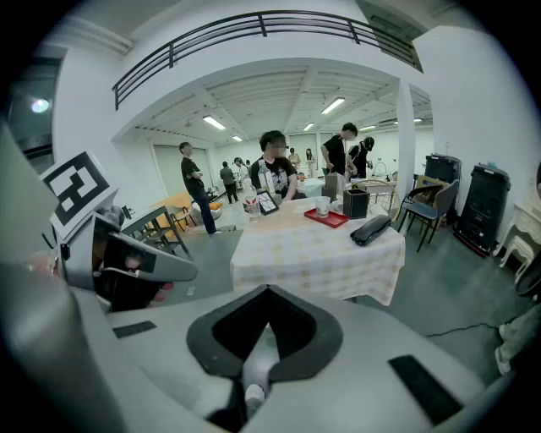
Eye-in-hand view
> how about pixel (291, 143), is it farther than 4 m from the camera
Yep
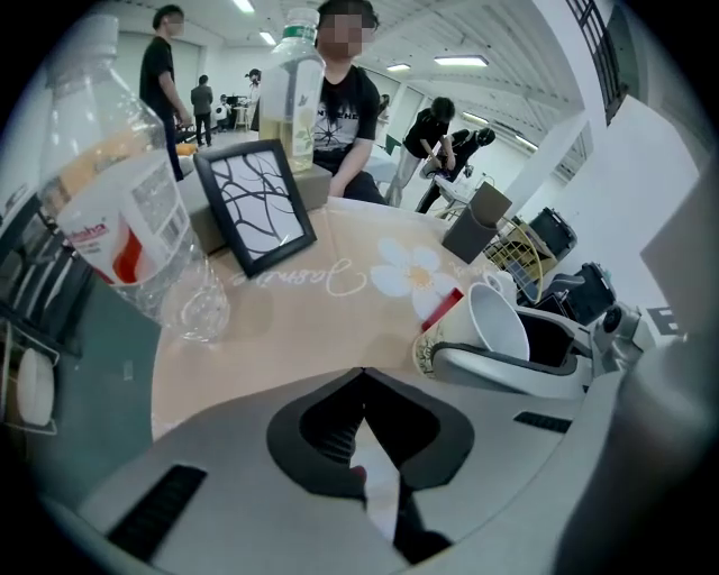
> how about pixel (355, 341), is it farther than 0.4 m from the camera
Nope
